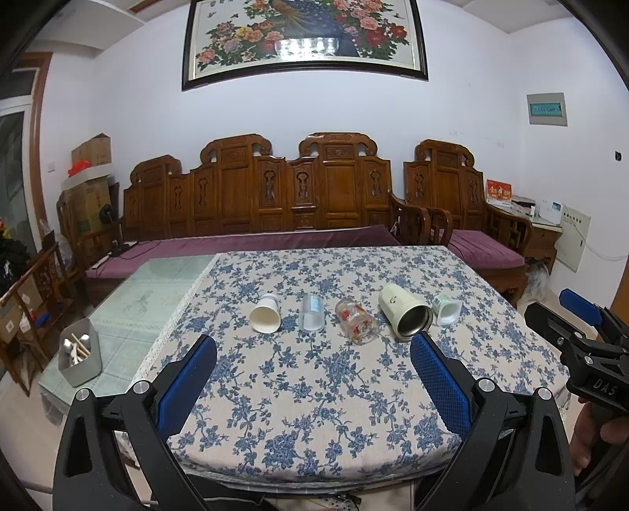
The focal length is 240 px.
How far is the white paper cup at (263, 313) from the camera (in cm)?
54.0
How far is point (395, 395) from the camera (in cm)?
36.3
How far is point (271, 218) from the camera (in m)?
1.571
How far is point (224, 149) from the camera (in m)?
1.455
